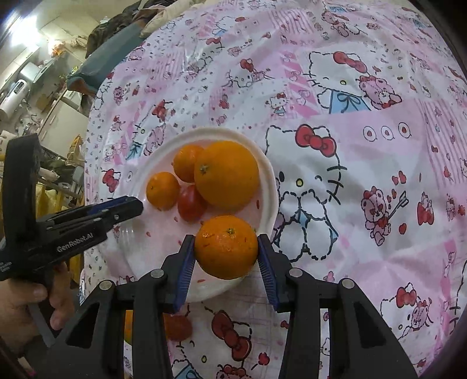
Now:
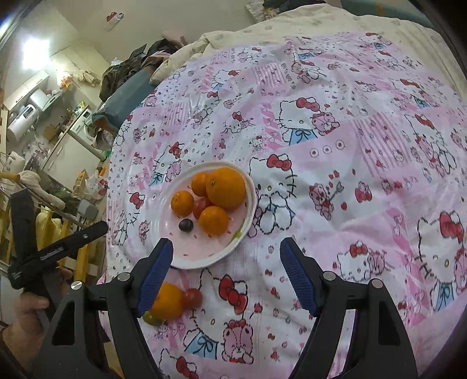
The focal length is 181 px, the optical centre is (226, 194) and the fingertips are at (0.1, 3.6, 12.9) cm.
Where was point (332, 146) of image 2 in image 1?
[393, 130]
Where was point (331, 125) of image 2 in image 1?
[389, 96]
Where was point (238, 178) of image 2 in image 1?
[247, 158]
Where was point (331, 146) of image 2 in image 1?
[392, 129]
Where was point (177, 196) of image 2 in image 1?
[154, 182]
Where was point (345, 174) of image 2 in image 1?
[410, 179]
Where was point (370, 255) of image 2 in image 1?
[416, 307]
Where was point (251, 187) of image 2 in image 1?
[268, 175]
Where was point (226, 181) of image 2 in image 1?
[226, 164]
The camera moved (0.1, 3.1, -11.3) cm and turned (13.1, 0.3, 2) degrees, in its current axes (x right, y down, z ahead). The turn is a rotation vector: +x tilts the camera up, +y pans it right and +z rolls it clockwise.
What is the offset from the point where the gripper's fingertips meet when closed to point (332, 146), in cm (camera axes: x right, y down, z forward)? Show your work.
Same point in image 1: (393, 130)
Lens distortion: too large to triangulate
Estimated depth ≈ 23.8 cm
Right of the camera ≈ 16.3 cm
Down from the camera ≈ -7.4 cm
From the fingertips = (right, down, depth) - fingertips = (16.3, -7.4, 23.8) - (0.1, 3.6, 12.9) = (16.2, -11.0, 10.9) cm
Between the fingers? no
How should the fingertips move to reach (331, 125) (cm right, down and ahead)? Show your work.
Same point in image 1: (389, 96)
Lens distortion: too large to triangulate
Estimated depth ≈ 25.3 cm
Right of the camera ≈ 17.8 cm
Down from the camera ≈ -11.8 cm
From the fingertips = (right, down, depth) - fingertips = (17.8, -11.8, 25.3) - (0.1, 3.6, 12.9) = (17.7, -15.4, 12.4) cm
Between the fingers? no
